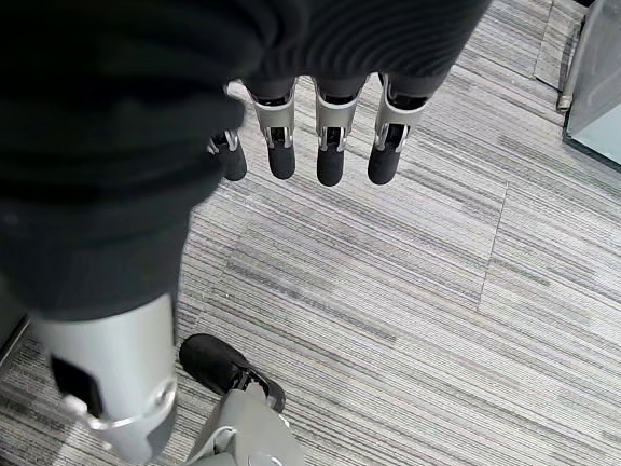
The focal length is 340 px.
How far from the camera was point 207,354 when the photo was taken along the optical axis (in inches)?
20.48

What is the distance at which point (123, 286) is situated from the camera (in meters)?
0.083

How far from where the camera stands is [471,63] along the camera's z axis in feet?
2.700

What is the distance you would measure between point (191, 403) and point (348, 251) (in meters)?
0.362

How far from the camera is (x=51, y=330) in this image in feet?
0.288

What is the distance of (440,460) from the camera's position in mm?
525

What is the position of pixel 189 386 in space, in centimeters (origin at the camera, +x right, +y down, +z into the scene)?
(-19.0, 24.1, 51.5)

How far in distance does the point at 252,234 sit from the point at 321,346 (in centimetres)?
23.1

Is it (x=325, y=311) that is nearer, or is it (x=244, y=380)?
(x=244, y=380)

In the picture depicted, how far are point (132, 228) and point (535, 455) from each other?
2.387ft

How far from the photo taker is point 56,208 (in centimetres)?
6.4

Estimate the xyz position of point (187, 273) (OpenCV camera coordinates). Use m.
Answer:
(-0.212, 0.070, 0.574)

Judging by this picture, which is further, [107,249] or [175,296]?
[175,296]

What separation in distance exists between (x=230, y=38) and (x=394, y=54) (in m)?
0.047

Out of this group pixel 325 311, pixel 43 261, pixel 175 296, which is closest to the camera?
pixel 43 261

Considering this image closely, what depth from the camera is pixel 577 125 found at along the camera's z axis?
2.492 ft

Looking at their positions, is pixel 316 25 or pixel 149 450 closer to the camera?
pixel 316 25

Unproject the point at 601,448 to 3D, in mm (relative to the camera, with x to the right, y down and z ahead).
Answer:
(499, 369, 561)

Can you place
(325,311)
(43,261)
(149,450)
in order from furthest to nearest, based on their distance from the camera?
1. (325,311)
2. (149,450)
3. (43,261)

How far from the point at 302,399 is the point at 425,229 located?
1.258 ft

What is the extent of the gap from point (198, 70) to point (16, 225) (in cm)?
4.6

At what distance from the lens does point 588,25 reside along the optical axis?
0.898 m

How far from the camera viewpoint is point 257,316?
562mm
